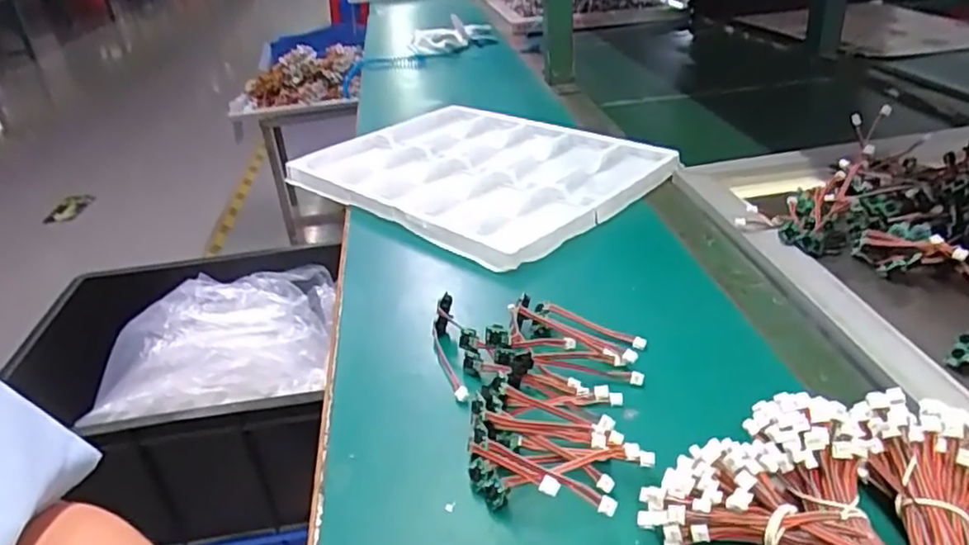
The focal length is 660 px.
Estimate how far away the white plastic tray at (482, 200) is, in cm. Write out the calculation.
Edge pixels: (288, 180), (677, 153)
True span ≈ 44.8 cm
Span in the image = sqrt((677 - 288)^2 + (180 - 153)^2) = 390 px
Depth = focal length * true span / span in the image = 660 * 44.8 / 390 = 75.8 cm
